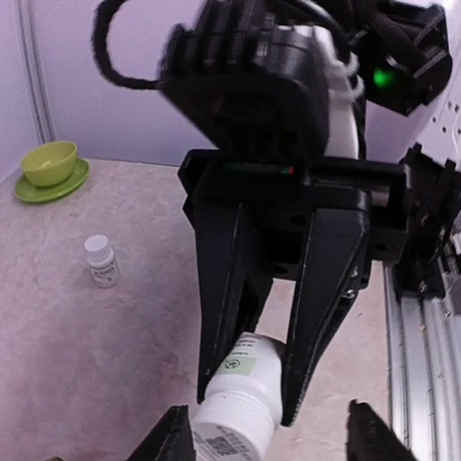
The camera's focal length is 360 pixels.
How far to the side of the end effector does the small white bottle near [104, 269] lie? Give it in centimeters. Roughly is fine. 18 cm left.
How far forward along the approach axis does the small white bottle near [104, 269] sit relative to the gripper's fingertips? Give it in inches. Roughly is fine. 11 in.
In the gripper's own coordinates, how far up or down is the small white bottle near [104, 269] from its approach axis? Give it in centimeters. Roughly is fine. 11 cm down.
